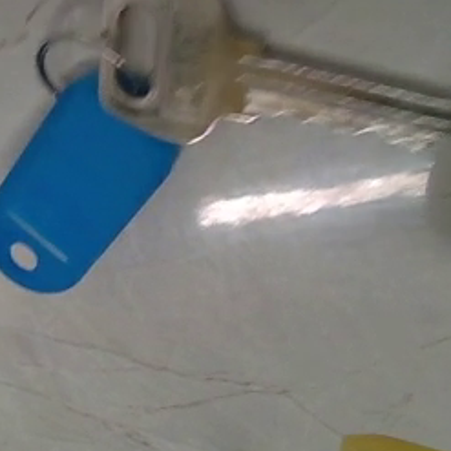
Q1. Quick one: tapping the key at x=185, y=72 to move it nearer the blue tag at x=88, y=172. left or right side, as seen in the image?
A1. Right.

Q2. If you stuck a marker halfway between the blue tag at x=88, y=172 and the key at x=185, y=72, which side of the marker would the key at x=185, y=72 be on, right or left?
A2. Right.

